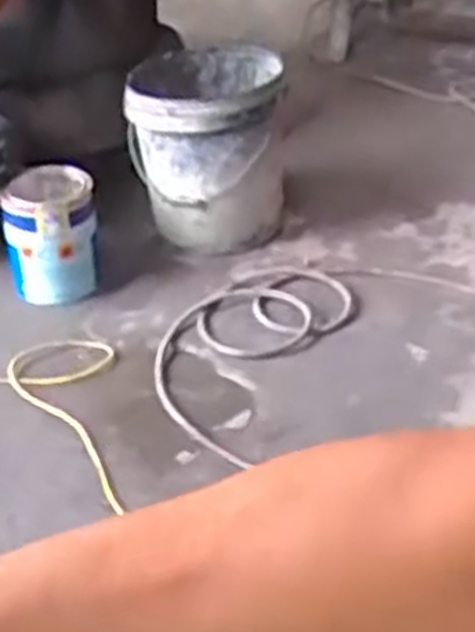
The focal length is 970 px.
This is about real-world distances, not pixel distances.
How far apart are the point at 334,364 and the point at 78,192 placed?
593 mm

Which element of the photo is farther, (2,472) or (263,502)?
(2,472)

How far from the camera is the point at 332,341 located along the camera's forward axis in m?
1.578

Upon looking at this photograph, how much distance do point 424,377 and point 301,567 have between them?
48.88 inches

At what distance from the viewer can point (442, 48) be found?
2662 mm

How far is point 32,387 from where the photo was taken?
155.5 cm

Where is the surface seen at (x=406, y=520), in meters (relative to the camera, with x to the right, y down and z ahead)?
(0.053, 0.064, 0.300)

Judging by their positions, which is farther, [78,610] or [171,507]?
[171,507]

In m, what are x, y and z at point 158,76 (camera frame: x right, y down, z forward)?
(-0.154, -0.452, 1.922)

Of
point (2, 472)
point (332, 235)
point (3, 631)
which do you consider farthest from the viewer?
point (332, 235)

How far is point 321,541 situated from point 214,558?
1.32 inches

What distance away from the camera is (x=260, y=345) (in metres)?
1.592

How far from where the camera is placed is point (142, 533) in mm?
293

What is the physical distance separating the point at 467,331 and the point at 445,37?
1293mm

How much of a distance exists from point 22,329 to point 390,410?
656mm

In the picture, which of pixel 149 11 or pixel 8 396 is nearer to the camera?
pixel 8 396

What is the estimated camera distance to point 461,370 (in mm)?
1526

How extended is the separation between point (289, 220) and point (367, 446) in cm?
162.6

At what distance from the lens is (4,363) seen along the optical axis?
164.4cm

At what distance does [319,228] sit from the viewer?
1913 millimetres

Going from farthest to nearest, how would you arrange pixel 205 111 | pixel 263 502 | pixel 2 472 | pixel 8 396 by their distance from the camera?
pixel 205 111, pixel 8 396, pixel 2 472, pixel 263 502

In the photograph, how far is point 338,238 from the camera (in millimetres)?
1857

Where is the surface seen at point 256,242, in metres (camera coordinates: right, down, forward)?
(0.035, -0.138, 1.907)
